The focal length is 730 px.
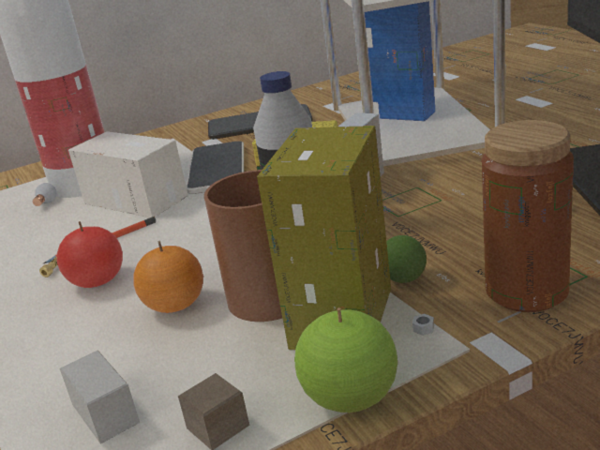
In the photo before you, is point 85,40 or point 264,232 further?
point 85,40

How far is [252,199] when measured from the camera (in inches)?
25.96

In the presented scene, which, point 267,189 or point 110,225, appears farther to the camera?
point 110,225

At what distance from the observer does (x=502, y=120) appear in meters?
0.890

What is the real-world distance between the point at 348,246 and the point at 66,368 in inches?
9.03

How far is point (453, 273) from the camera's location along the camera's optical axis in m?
0.662

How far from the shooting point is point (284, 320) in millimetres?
576

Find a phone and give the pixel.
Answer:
[214, 164]

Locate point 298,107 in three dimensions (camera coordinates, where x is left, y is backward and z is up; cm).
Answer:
(0.1, -72.3, 11.6)

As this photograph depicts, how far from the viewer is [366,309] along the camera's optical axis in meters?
0.553

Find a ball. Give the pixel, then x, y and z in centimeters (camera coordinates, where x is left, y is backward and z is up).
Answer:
(405, 259), at (-9.1, -63.4, -3.0)

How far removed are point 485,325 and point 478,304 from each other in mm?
31

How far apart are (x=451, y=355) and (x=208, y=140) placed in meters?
0.623

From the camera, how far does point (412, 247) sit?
2.093 ft

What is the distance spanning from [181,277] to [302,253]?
143 mm

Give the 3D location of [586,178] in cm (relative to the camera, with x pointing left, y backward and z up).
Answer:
(-30.3, -77.2, 4.9)

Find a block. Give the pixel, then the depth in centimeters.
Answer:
(214, 411), 49.0 centimeters

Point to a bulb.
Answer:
[44, 194]

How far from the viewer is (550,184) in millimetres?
537

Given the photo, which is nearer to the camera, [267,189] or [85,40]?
[267,189]

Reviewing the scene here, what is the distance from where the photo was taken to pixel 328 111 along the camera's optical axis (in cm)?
112.2
